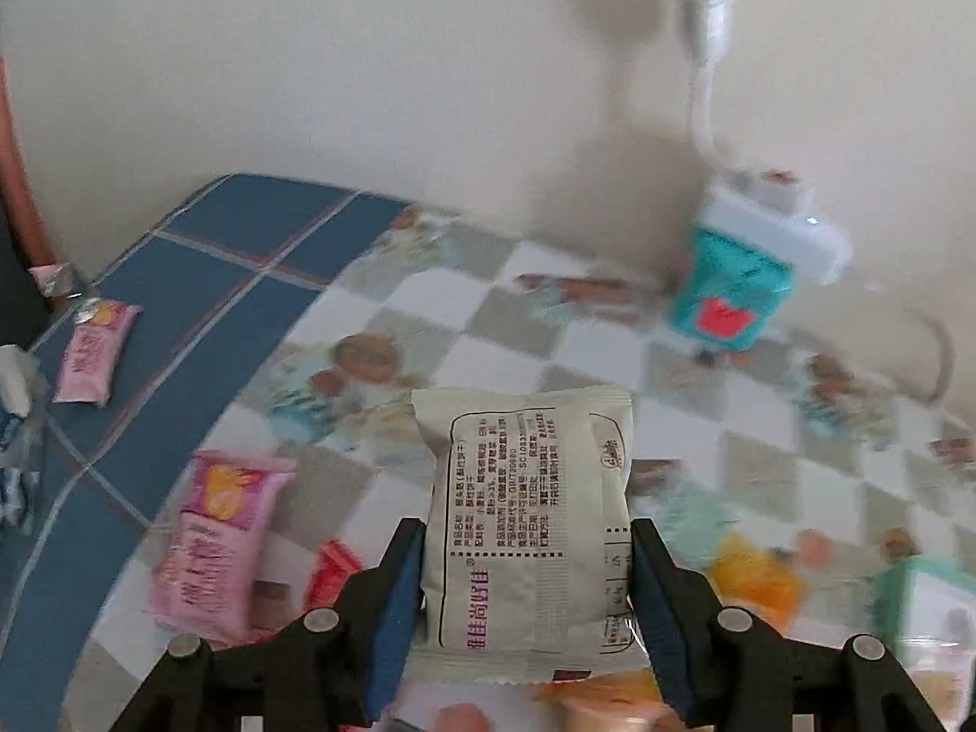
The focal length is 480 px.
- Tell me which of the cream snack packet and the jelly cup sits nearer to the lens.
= cream snack packet
